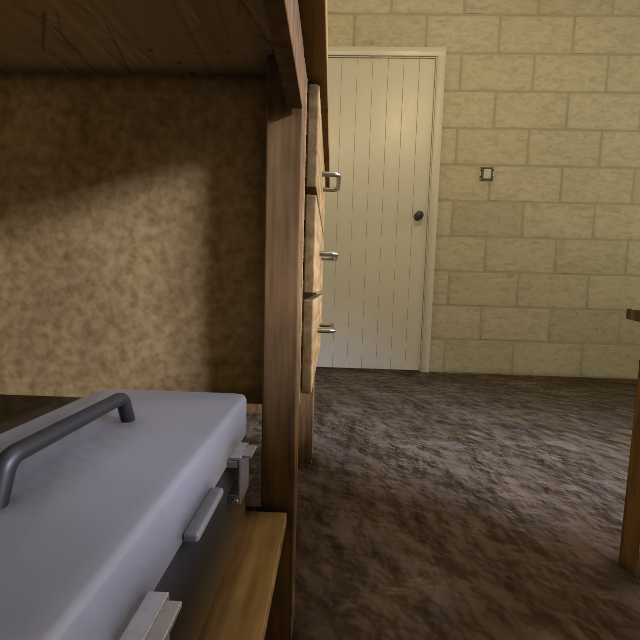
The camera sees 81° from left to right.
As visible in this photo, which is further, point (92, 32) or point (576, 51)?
point (576, 51)

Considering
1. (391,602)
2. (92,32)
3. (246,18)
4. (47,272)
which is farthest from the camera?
(391,602)

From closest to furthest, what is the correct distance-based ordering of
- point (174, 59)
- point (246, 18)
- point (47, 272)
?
1. point (246, 18)
2. point (174, 59)
3. point (47, 272)

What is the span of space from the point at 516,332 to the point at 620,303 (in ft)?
2.25

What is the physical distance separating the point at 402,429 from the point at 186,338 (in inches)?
43.42

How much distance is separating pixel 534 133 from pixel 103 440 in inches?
112.03

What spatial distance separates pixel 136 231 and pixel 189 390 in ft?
0.85

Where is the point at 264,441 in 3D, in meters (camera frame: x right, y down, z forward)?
(-0.080, 0.176, 0.540)

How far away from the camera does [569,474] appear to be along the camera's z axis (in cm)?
113.4

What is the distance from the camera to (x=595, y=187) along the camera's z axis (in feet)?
7.77

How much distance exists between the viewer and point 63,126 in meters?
0.56

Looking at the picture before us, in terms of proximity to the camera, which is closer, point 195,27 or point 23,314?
point 195,27

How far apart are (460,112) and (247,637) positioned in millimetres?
2742

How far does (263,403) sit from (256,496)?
55.6 centimetres

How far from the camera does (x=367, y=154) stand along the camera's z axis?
7.860ft

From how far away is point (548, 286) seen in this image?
2431mm

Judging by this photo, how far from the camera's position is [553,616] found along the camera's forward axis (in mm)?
633

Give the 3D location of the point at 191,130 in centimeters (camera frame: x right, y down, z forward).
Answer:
(-19.1, -28.1, 55.3)

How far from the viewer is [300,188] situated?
508mm

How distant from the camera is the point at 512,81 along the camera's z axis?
232.9 cm

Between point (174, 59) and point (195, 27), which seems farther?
point (174, 59)

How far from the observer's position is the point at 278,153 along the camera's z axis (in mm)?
505

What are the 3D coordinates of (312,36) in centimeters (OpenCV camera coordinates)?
(-0.9, -34.8, 45.7)
